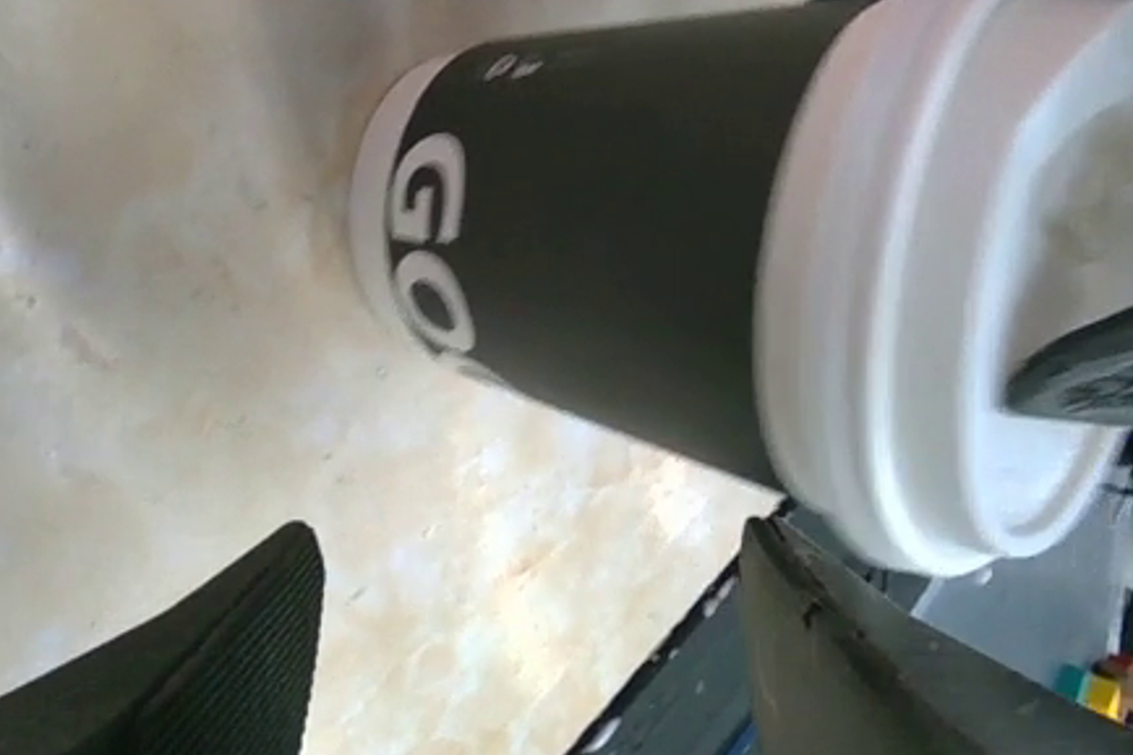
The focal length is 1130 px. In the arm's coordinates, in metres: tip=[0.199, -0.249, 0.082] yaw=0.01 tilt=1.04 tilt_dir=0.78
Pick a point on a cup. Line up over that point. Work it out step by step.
Cup: pixel (737, 228)
Where the gripper would land: (204, 451)
Error right in the image ≈ 0.020 m
Error up in the image ≈ 0.042 m
Image right, in the arm's axes = (cos(yaw), sin(yaw)) = (cos(0.01), sin(0.01)) = (1.000, 0.010)
Image up, in the arm's axes = (-sin(yaw), cos(yaw)) = (-0.010, 1.000)
Move = error right · image right + error up · image up = 0.020 · (1.000, 0.010) + 0.042 · (-0.010, 1.000) = (0.020, 0.042) m
Goal = tip + move = (0.199, -0.249) + (0.020, 0.042) = (0.219, -0.207) m
Length of the move = √(0.020² + 0.042²) = 0.047 m
Lined up already (within 0.02 m)? 0.047 ≥ 0.02, so no
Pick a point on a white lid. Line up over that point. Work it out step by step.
White lid: pixel (985, 189)
Where the gripper would land: (204, 451)
Error right in the image ≈ 0.027 m
Error up in the image ≈ 0.047 m
Image right, in the arm's axes = (cos(yaw), sin(yaw)) = (cos(0.01), sin(0.01)) = (1.000, 0.010)
Image up, in the arm's axes = (-sin(yaw), cos(yaw)) = (-0.010, 1.000)
Move = error right · image right + error up · image up = 0.027 · (1.000, 0.010) + 0.047 · (-0.010, 1.000) = (0.027, 0.047) m
Goal = tip + move = (0.199, -0.249) + (0.027, 0.047) = (0.226, -0.202) m
Length of the move = √(0.027² + 0.047²) = 0.054 m
Lined up already (within 0.02 m)? 0.054 ≥ 0.02, so no
